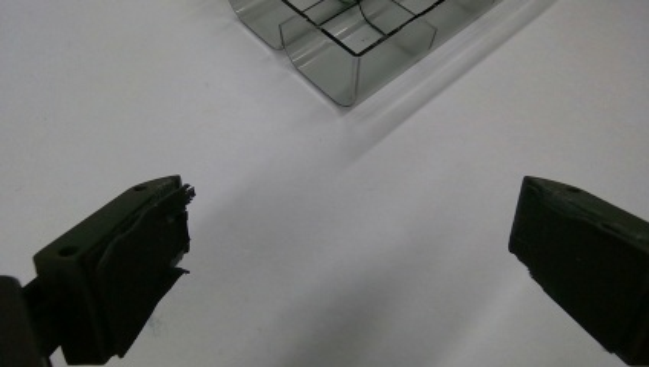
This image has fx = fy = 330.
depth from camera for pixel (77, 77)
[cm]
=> 20.6 cm
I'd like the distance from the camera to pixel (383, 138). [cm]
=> 18.1 cm
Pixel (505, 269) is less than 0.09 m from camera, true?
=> No
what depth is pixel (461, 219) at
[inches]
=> 6.3 in
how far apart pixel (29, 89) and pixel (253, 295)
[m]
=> 0.192 m
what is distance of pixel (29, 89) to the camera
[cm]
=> 20.2 cm
